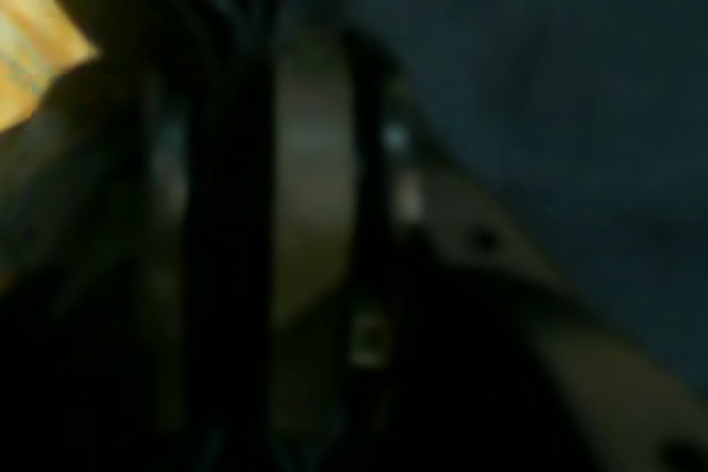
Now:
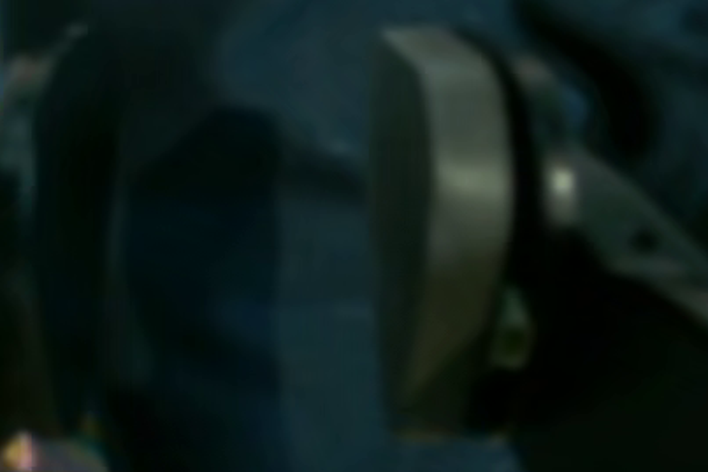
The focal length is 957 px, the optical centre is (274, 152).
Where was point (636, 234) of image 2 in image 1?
on the gripper
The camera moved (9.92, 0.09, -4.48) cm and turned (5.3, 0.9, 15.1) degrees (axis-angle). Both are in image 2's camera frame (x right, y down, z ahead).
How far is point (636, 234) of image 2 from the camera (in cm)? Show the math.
Same point in image 1: it moves with the camera, so can't triangulate
Depth by eye ~ 8.6 cm
